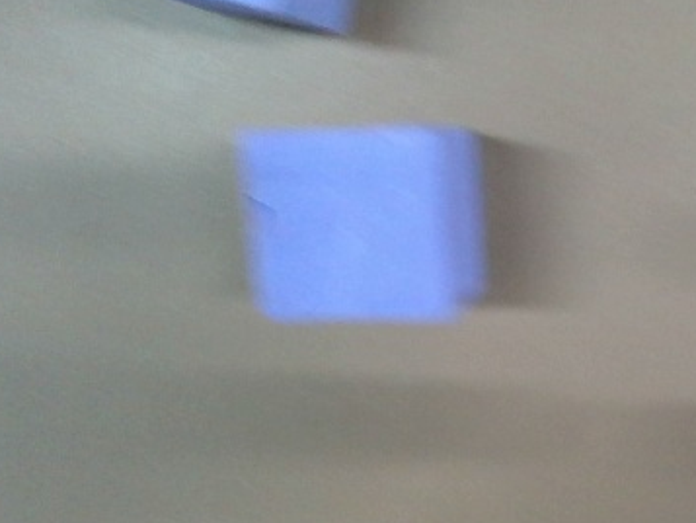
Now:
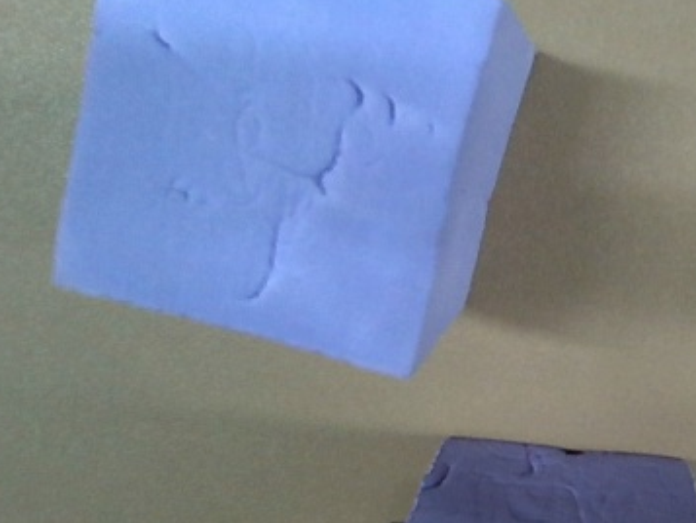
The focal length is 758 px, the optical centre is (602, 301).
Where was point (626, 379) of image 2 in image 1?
[451, 75]
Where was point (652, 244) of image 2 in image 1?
out of view
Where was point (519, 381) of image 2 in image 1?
[381, 82]
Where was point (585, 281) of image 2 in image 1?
[417, 9]
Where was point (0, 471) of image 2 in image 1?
[56, 173]
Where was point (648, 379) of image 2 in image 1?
[465, 74]
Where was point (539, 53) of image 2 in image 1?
out of view
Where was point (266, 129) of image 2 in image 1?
out of view
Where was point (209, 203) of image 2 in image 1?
out of view
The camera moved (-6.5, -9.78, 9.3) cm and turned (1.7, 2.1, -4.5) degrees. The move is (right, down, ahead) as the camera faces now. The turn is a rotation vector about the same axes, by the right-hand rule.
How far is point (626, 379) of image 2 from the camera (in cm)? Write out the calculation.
Match in image 1: (451, 75)
Lens distortion: small
Without the rotation = (451, 75) rotated by (-1.7, -2.1, 4.5) degrees = (441, 85)
Shift in y = 85 - 379 = -294 px
Pixels from centre = 85 - 301 = -216 px
Depth = (focal length * move down - pixels from centre * move ahead) / shift = (758 * (-9.78) - (-216) * 9.3) / (-294) = (-7413.24 - (-2008.8)) / (-294) = -5404.44 / (-294) = 18.4 cm
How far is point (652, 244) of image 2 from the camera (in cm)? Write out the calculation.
Match in image 1: out of view, so can't triangulate
Depth ≈ 17.9 cm
